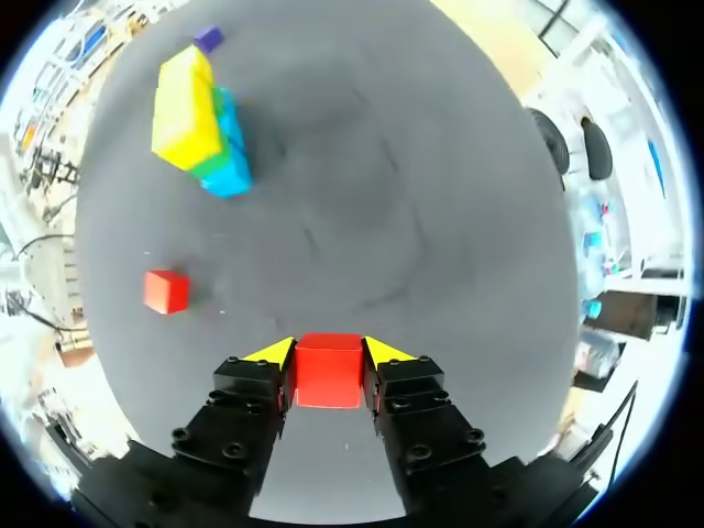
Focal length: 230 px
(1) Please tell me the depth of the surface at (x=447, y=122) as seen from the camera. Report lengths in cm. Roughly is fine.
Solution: 18
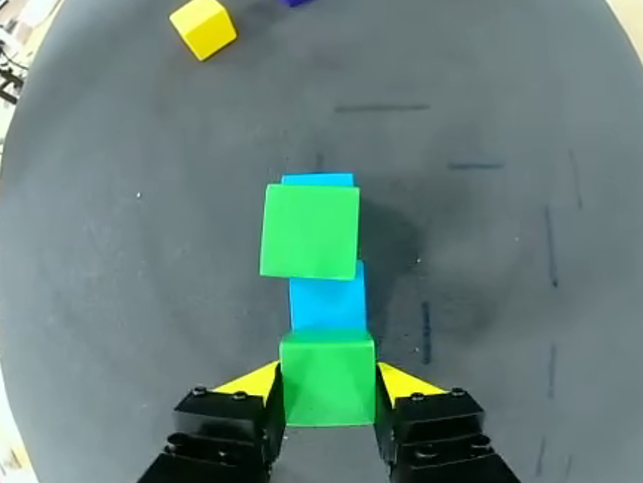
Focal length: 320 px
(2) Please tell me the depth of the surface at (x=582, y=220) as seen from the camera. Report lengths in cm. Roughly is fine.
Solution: 15
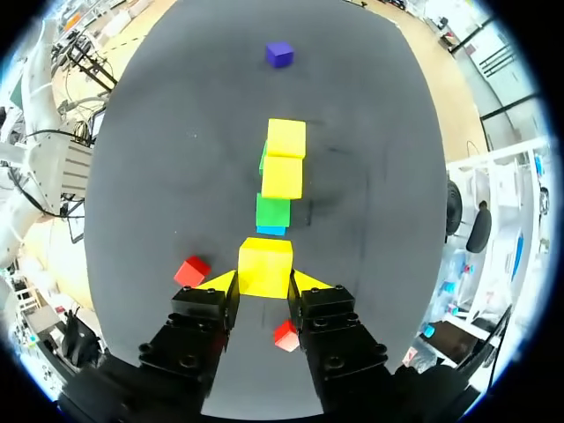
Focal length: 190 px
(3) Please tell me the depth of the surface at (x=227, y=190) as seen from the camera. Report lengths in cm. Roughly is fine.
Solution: 22
